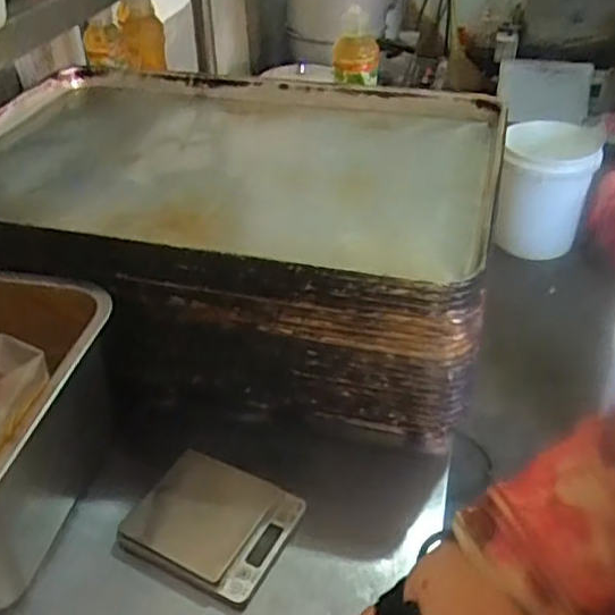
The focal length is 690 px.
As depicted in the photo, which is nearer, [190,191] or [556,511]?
[556,511]

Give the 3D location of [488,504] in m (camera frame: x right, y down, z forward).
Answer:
(0.094, 0.102, 0.362)

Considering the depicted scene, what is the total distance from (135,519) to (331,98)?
1.831 feet

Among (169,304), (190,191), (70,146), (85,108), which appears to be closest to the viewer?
(169,304)

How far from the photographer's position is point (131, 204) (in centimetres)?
66.5

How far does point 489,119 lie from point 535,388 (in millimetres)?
1391

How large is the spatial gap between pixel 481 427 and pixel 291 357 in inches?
49.62

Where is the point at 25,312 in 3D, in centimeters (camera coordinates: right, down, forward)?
(-25.8, 0.5, 62.8)

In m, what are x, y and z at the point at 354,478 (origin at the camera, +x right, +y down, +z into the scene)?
(0.048, 0.174, 0.709)

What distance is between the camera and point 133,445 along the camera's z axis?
0.726m

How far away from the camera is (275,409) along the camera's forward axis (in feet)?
2.233

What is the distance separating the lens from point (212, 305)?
0.613 m

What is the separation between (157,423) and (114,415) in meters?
0.045

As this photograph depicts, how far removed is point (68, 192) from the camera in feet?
2.268

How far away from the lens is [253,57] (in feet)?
7.285

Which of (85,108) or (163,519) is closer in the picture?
(163,519)

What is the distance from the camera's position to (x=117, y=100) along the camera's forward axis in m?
0.929

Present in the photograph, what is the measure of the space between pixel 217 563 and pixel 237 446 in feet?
0.615

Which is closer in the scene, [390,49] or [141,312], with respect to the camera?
[141,312]

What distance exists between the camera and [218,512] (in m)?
0.581

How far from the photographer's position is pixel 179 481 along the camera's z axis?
1.983 feet

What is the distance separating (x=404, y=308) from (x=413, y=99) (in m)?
0.390

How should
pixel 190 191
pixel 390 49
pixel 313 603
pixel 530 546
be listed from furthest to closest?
pixel 390 49
pixel 190 191
pixel 313 603
pixel 530 546
